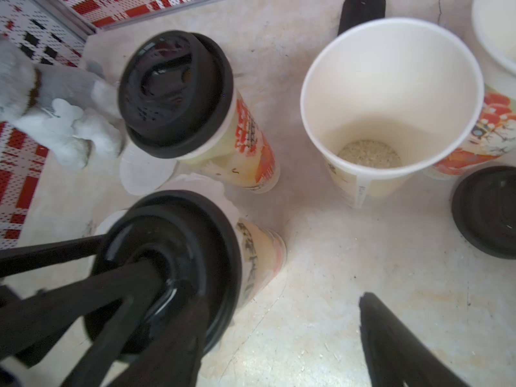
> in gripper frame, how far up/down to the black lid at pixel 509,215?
2.9 centimeters down
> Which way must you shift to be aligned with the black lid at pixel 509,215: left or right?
Right!
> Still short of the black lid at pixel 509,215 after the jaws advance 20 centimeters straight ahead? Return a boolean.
false
